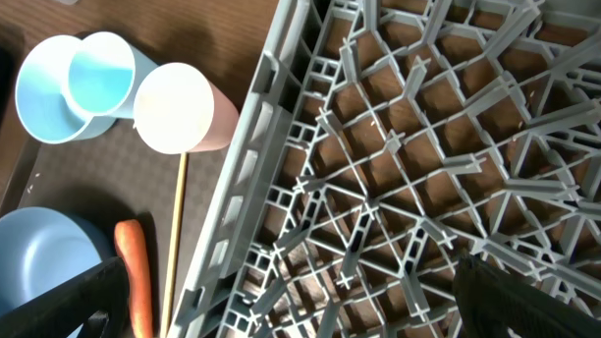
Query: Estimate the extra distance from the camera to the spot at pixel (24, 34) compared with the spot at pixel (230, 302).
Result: 8.9 centimetres
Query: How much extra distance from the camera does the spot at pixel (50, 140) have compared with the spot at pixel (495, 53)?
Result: 8.1 centimetres
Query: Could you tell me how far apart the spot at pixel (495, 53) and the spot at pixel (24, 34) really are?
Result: 56.3 centimetres
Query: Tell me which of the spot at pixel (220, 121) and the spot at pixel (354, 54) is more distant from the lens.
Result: the spot at pixel (220, 121)
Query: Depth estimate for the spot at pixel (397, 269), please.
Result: 29.6 centimetres
